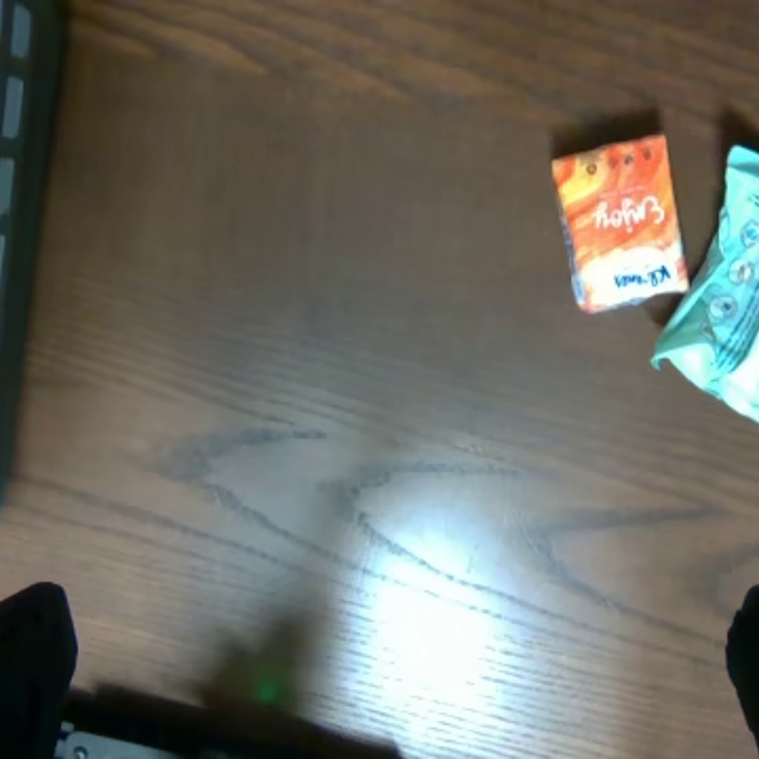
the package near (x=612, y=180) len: 7.3 centimetres
